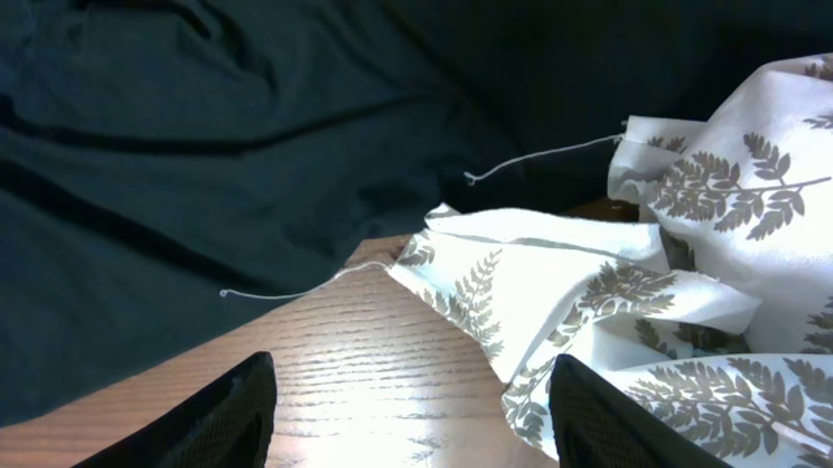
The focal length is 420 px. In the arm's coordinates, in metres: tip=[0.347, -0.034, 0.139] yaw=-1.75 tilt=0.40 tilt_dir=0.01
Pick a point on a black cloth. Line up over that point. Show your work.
Black cloth: at (238, 134)
Spot straight below the gripper: (433, 285)
Gap right in the picture ≈ -0.116 m
Gap up in the picture ≈ 0.088 m
Picture right, in the arm's axes = (cos(yaw), sin(yaw)) = (cos(-1.75), sin(-1.75)) = (-0.178, -0.984)
Picture up, in the arm's axes = (-sin(yaw), cos(yaw)) = (0.984, -0.178)
Move = gap right * picture right + gap up * picture up = -0.116 * (-0.178, -0.984) + 0.088 * (0.984, -0.178) = (0.107, 0.098) m
New position = tip + move = (0.347, -0.034) + (0.107, 0.098) = (0.454, 0.064) m
Distance to move = sqrt(0.107^2 + 0.098^2) = 0.145 m
Lined up to begin with (within 0.02 m)? 0.145 >= 0.02, so no
